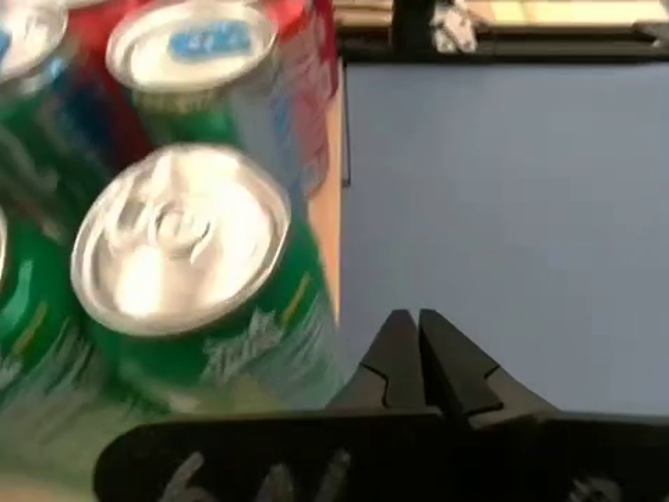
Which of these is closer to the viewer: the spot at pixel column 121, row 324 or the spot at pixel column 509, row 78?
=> the spot at pixel column 121, row 324
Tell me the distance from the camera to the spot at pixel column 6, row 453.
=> 0.124m
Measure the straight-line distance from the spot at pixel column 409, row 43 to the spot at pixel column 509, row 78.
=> 0.141m
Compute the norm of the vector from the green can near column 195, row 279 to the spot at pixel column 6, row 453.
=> 0.073m
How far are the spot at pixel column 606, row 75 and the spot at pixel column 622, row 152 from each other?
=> 0.151m
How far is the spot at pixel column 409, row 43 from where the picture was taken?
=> 0.596m
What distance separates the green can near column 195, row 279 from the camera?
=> 0.105m
